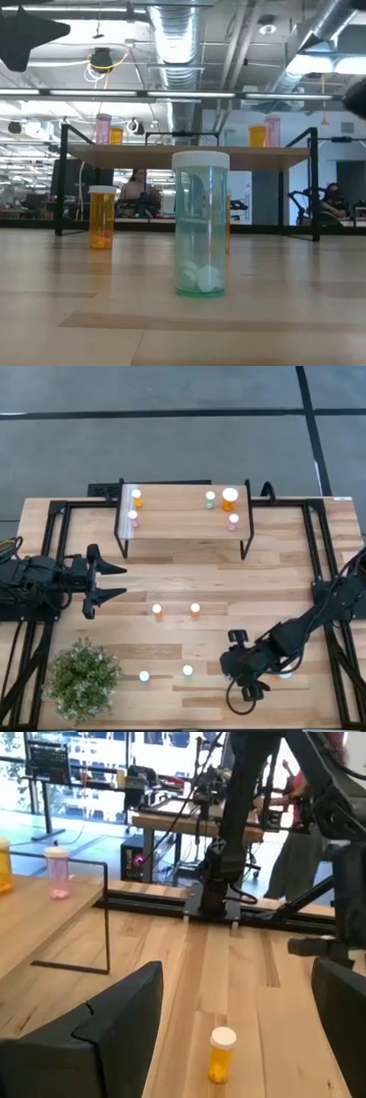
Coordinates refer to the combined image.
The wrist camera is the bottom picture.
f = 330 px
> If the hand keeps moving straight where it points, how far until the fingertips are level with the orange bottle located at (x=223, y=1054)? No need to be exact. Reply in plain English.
18 centimetres along the approach axis.
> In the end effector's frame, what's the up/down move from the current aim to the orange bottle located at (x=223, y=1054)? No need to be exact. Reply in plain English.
I'd say 20 centimetres down.
